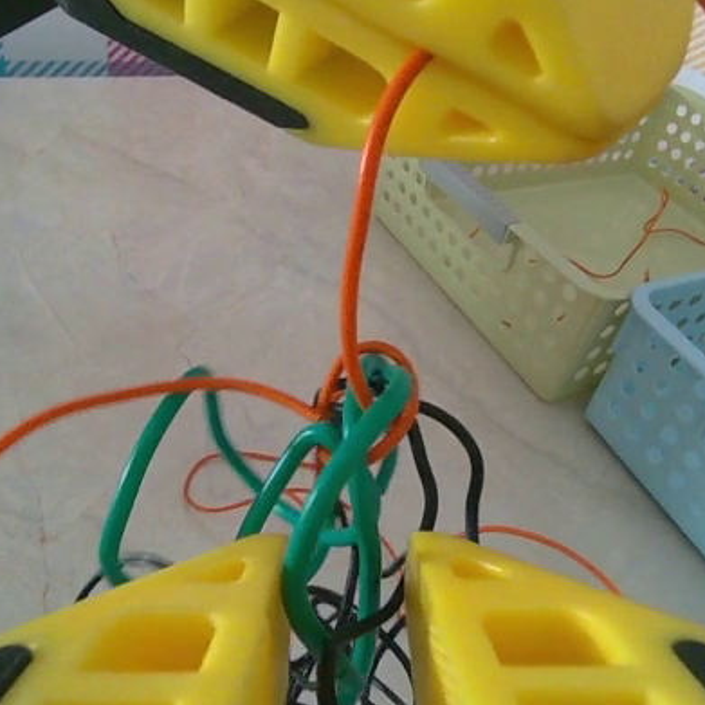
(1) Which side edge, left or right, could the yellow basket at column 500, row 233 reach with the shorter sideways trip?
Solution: Right
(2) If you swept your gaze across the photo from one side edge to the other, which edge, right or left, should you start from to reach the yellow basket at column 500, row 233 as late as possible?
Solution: Left
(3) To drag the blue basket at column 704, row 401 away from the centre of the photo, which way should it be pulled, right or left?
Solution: Right
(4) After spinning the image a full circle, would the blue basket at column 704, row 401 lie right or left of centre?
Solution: Right
